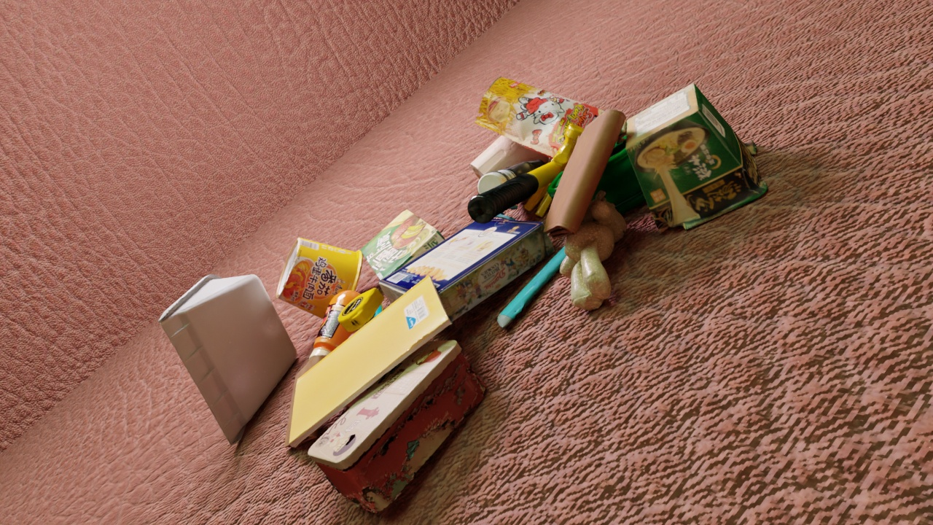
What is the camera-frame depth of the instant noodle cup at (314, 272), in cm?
113.3
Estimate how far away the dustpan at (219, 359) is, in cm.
108.3
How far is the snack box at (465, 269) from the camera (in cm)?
87.4
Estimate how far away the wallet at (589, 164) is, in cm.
71.6
